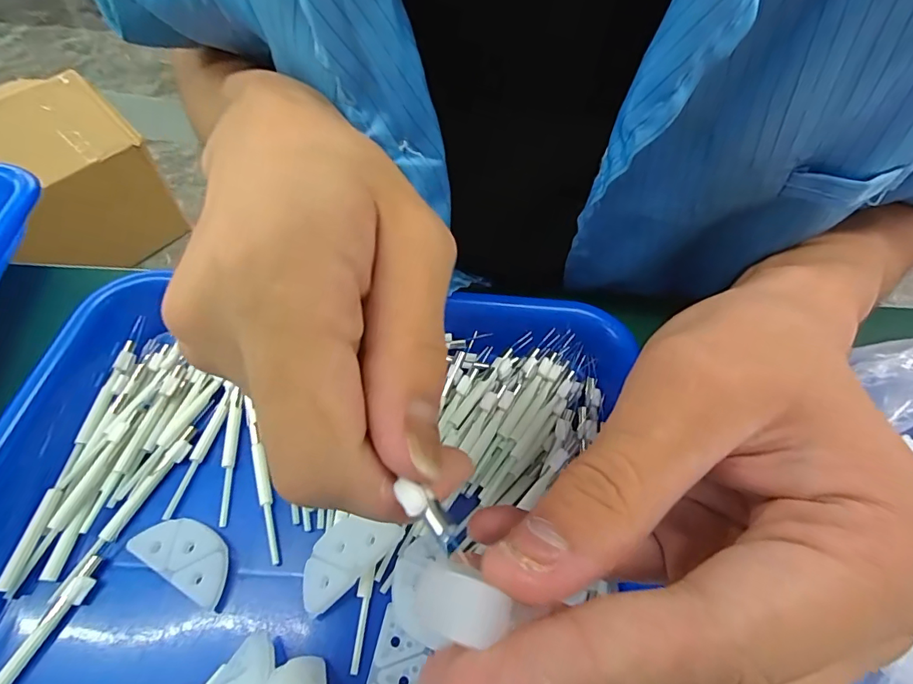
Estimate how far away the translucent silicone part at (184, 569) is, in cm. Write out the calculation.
Edges: (130, 538), (217, 605)
True size ~ 4.0 cm
Size in pixels = sqrt((217 - 130)**2 + (605 - 538)**2) = 110 px
Focal length ~ 460 px
Distance from the camera = focal length * true size / size in pixels = 460 * 4.0 / 110 = 16.7 cm
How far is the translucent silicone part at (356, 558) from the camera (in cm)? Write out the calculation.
Edges: (305, 610), (399, 525)
True size ~ 4.5 cm
Size in pixels = sqrt((399 - 305)**2 + (610 - 525)**2) = 127 px
Distance from the camera = focal length * true size / size in pixels = 460 * 4.5 / 127 = 16.3 cm
